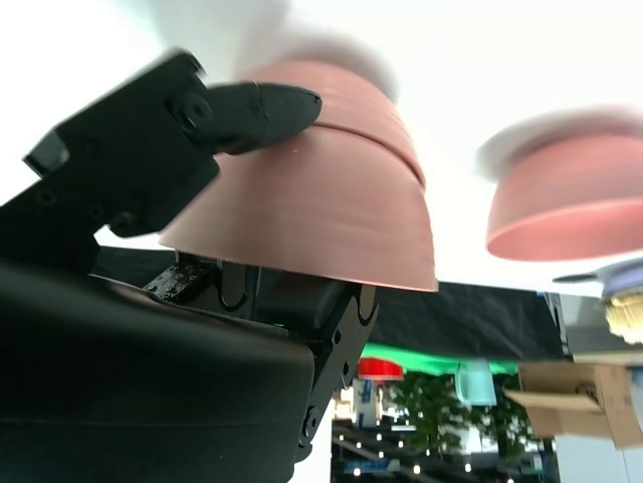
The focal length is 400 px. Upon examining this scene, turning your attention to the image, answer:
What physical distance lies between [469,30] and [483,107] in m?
0.06

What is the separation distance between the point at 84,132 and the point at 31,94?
213mm

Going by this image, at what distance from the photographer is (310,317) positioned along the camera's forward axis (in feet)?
0.37

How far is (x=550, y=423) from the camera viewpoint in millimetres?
1905

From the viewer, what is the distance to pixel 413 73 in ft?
0.68

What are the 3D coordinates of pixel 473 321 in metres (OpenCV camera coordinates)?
(0.320, 0.165, 0.846)

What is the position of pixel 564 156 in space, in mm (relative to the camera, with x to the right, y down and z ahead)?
(139, -51, 227)

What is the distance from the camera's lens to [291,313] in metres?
0.11

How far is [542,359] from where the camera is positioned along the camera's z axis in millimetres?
909

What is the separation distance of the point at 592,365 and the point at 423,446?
2.61 m

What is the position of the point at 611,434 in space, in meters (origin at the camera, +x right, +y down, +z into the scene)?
(1.246, 0.823, 1.699)

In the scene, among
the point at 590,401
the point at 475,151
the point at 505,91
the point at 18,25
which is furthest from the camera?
the point at 590,401

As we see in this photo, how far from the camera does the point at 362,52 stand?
7.62 inches

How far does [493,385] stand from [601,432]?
132.2 centimetres

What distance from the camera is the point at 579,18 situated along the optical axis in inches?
6.75

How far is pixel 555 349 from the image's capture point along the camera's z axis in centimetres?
92.6

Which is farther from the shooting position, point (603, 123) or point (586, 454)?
point (586, 454)

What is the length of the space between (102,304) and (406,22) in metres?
0.17

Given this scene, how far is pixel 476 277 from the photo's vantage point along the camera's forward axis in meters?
0.63

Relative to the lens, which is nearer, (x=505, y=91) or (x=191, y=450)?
(x=191, y=450)

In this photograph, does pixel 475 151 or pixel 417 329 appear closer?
pixel 475 151

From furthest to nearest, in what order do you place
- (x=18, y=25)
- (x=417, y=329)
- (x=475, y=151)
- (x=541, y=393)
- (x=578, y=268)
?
1. (x=541, y=393)
2. (x=417, y=329)
3. (x=578, y=268)
4. (x=475, y=151)
5. (x=18, y=25)

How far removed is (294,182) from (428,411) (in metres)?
4.27
